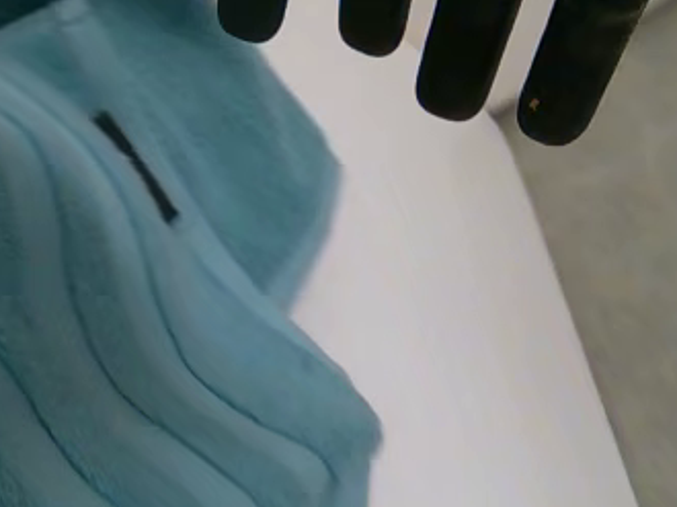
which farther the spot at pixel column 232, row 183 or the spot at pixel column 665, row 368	spot at pixel column 665, row 368
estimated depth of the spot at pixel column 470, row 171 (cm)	78.1
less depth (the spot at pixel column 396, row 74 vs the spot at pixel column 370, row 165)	spot at pixel column 370, row 165
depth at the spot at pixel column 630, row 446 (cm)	70.4
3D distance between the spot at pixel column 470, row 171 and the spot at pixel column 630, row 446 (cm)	27.8
